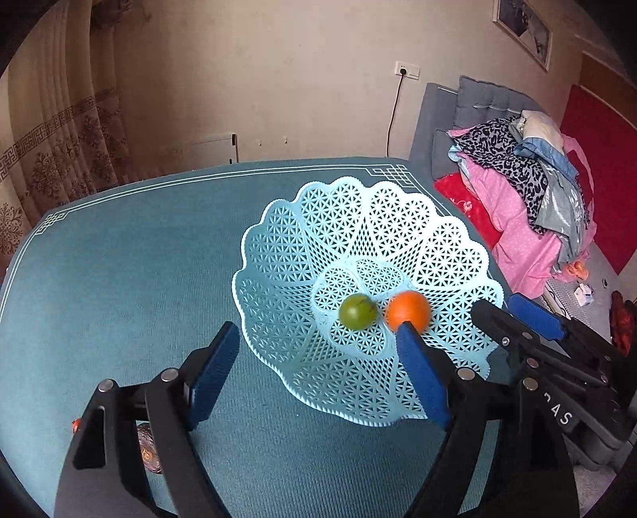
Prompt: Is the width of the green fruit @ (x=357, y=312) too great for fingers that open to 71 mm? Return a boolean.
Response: false

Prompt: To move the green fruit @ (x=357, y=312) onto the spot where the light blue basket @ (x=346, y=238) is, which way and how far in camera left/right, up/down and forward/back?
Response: left 1 mm, then up 63 mm, then forward 61 mm

